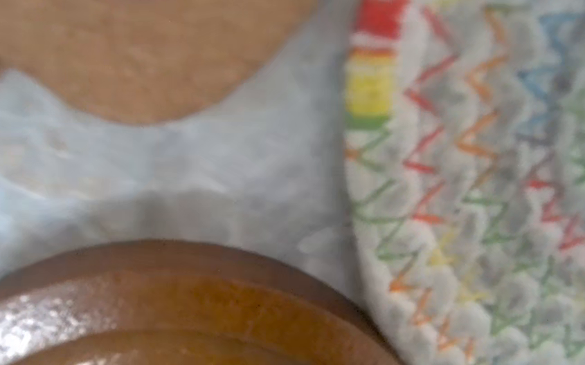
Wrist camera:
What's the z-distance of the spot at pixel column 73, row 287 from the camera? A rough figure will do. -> 7cm
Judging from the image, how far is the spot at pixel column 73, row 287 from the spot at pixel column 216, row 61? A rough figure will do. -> 4cm
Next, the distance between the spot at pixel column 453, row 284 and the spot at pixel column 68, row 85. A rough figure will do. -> 7cm
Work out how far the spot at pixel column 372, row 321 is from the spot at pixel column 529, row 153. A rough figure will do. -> 4cm
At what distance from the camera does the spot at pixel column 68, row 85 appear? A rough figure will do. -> 7cm
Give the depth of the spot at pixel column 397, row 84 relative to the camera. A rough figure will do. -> 7cm
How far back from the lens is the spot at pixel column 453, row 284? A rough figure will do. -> 8cm
